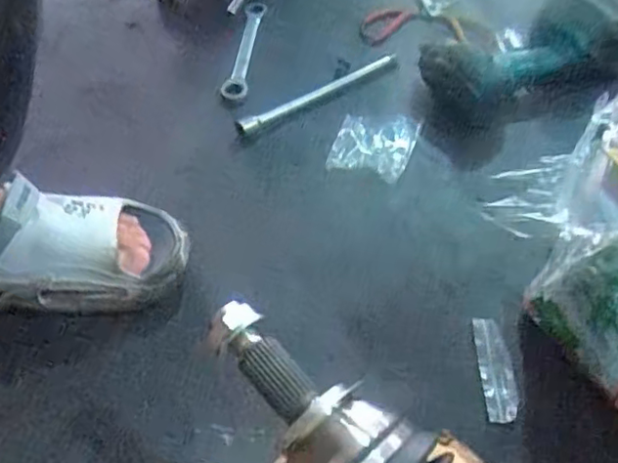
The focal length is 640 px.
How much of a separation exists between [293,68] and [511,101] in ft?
1.199

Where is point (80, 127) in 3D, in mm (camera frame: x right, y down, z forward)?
(-295, -135, 822)

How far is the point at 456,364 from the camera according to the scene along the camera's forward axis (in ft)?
1.891

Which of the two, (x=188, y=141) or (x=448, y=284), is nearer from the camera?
(x=448, y=284)

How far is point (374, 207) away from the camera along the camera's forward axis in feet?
2.244

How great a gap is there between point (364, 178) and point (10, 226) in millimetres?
363

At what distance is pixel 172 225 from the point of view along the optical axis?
630 mm

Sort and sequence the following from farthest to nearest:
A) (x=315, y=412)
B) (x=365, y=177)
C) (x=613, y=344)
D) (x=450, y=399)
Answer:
1. (x=365, y=177)
2. (x=450, y=399)
3. (x=613, y=344)
4. (x=315, y=412)

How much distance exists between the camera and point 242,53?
90.9cm

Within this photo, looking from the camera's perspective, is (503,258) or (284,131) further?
(284,131)

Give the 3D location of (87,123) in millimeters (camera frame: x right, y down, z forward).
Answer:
(-288, -141, 827)

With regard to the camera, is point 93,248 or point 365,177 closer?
point 93,248

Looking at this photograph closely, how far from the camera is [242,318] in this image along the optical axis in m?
0.373

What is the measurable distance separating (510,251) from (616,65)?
259 millimetres

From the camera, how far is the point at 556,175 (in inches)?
19.31

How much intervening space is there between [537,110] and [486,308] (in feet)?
0.938

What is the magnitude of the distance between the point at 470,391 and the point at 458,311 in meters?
0.078

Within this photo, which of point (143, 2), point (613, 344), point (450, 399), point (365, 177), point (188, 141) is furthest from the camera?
point (143, 2)

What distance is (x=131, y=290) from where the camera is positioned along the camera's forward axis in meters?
0.585

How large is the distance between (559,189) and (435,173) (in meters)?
0.221

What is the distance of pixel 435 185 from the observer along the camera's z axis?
2.266ft

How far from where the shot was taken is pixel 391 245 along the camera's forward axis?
65.3cm

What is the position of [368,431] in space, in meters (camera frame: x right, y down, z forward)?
(0.031, 0.106, 0.337)
